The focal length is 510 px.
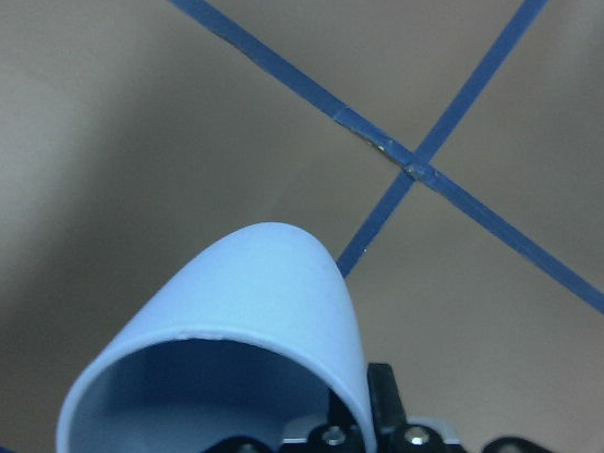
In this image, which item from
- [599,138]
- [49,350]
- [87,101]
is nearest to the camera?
[87,101]

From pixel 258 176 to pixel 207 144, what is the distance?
2.8 centimetres

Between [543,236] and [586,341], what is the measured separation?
74mm

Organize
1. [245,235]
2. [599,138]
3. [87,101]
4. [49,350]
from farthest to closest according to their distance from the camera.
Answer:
[599,138] > [49,350] > [87,101] > [245,235]

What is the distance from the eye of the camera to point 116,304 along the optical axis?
0.246 metres

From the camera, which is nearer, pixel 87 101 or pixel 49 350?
pixel 87 101

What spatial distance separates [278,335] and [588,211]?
9.02 inches

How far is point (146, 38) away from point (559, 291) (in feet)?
0.832

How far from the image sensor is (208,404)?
18.3 centimetres

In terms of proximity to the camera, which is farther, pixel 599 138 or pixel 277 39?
pixel 599 138

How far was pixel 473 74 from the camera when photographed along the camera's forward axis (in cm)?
24.8

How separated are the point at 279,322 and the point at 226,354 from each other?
0.086m

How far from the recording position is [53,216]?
0.764 ft

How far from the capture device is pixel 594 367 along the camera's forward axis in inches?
11.83

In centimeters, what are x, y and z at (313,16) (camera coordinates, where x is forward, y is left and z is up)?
(23.0, -0.5, 9.6)

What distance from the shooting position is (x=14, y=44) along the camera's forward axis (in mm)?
215

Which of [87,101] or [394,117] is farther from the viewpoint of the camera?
[394,117]

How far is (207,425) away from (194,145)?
122 mm

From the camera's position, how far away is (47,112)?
0.730 ft

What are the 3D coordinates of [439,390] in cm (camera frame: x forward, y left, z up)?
(28.6, -7.8, -9.3)

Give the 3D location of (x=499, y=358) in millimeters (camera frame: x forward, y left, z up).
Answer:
(288, -113, -76)

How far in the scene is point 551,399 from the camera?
300 millimetres

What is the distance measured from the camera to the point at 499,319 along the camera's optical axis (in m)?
0.282
